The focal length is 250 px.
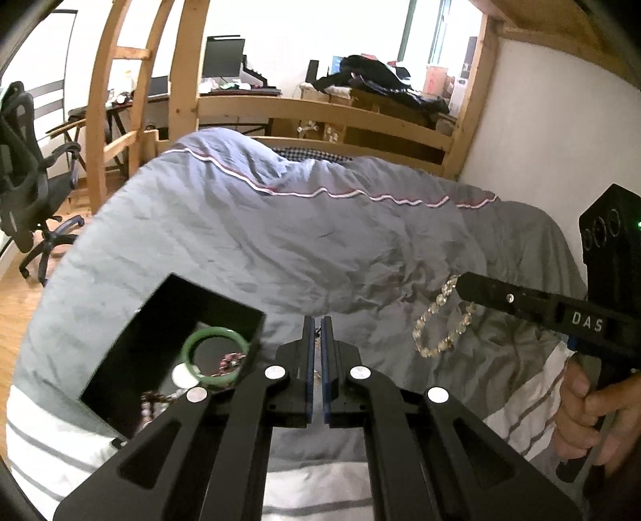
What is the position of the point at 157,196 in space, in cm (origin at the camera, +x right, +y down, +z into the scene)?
(-26.4, -11.4, 33.1)

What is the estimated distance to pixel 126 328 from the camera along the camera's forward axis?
0.170m

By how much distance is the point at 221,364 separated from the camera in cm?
23.8

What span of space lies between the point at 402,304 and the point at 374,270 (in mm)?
70

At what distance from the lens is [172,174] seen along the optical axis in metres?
0.367

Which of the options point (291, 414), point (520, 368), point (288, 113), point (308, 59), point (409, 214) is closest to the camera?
point (291, 414)

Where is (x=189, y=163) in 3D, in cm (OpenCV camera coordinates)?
(-24.6, -19.7, 39.7)

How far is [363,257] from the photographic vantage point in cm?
39.6

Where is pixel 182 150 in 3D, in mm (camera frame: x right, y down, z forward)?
(-278, -239, 411)

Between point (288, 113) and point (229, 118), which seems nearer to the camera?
point (288, 113)

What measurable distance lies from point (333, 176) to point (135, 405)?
1.972 ft

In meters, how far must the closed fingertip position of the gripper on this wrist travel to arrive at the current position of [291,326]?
0.173

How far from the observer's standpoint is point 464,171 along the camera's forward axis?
931 mm

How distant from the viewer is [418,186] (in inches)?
25.02

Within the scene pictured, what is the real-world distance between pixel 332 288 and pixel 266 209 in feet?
0.686

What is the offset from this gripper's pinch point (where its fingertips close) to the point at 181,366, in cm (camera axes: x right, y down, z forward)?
(-14.5, 7.1, 8.8)

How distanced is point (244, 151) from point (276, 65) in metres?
1.548

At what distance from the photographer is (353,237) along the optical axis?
16.84 inches

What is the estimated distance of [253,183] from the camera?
488 mm

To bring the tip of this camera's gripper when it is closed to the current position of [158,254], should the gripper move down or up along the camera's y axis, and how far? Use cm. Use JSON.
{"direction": "up", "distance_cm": 5.2}

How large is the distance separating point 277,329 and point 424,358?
190 mm

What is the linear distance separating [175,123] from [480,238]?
93.8cm

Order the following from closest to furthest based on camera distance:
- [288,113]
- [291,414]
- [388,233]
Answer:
[291,414], [388,233], [288,113]

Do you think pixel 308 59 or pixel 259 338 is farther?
pixel 308 59

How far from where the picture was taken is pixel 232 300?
234 mm

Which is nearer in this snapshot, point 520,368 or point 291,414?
point 291,414

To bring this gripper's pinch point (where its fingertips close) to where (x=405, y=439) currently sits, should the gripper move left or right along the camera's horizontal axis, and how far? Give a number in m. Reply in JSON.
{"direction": "right", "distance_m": 0.022}
